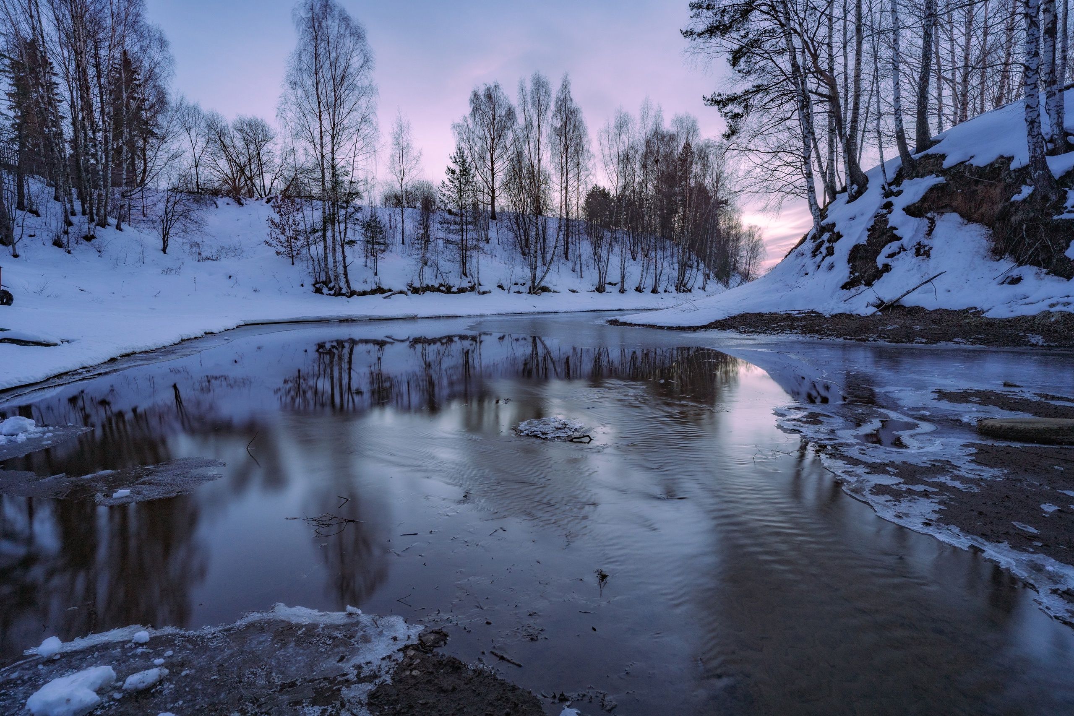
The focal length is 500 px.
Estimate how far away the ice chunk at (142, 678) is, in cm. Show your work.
Edges: (122, 687), (168, 672)
Physical size ≈ 19.1 cm
Apparent size = sqrt((168 - 122)^2 + (687 - 672)^2) = 48 px
Distance from the camera = focal length * physical size / apparent size = 500 * 19.1 / 48 = 199.0 cm
